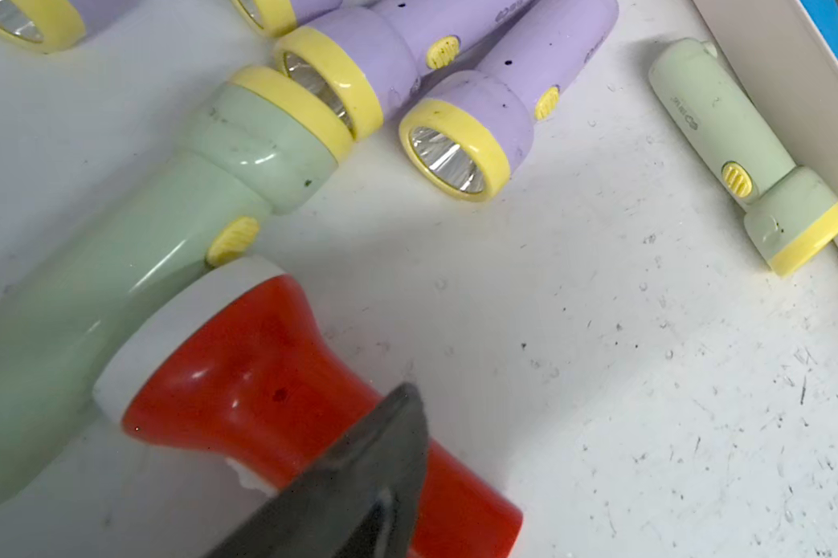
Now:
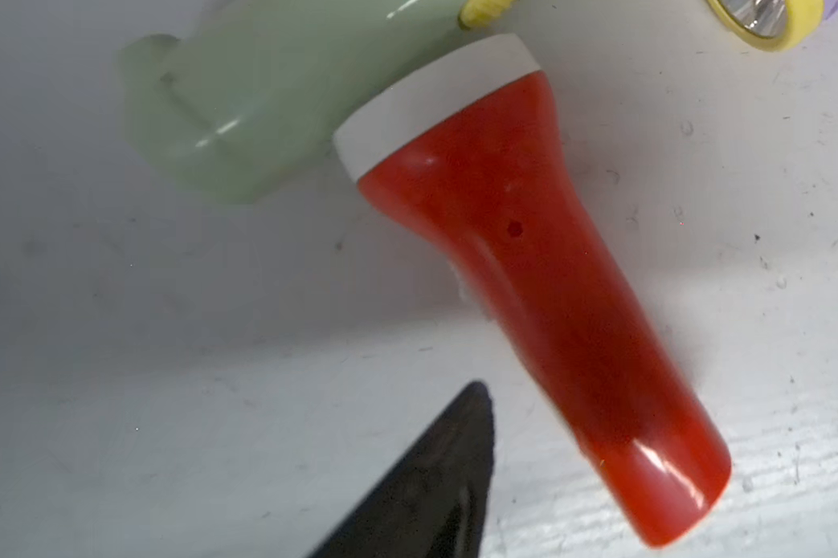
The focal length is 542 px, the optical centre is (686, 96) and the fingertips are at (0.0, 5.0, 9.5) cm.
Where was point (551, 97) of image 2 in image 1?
[301, 291]
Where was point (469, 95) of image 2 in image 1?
[215, 308]
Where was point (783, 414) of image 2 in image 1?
[586, 480]
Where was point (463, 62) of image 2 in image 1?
[204, 286]
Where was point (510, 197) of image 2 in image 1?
[269, 371]
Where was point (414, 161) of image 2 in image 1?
[176, 382]
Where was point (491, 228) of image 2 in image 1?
[256, 404]
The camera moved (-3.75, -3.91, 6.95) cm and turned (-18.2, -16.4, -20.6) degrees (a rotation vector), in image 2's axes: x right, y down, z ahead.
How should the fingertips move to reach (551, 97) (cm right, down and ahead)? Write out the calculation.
In image 1: (301, 291)
Lens distortion: small, but non-square pixels can throw off triangulation
Estimated depth ≈ 13.3 cm
Right of the camera = (x − centre x) × depth ÷ focal length = (551 − 686) × 13.3 ÷ 542 = -3.3 cm
Down from the camera = (y − centre y) × depth ÷ focal length = (97 − 96) × 13.3 ÷ 542 = 0.0 cm
Offset = (right, down, depth) − fingertips = (-3.3, 0.0, 13.3) − (0.0, 5.0, 9.5) = (-3.3, -5.0, 3.8) cm
If I closed now, would that point be between the fingertips? no
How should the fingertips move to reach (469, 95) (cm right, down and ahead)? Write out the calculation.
In image 1: (215, 308)
Lens distortion: small, but non-square pixels can throw off triangulation
Estimated depth ≈ 11.4 cm
Right of the camera = (x − centre x) × depth ÷ focal length = (469 − 686) × 11.4 ÷ 542 = -4.6 cm
Down from the camera = (y − centre y) × depth ÷ focal length = (95 − 96) × 11.4 ÷ 542 = 0.0 cm
Offset = (right, down, depth) − fingertips = (-4.6, 0.0, 11.4) − (0.0, 5.0, 9.5) = (-4.6, -5.0, 1.9) cm
If I closed now, would that point be between the fingertips? no
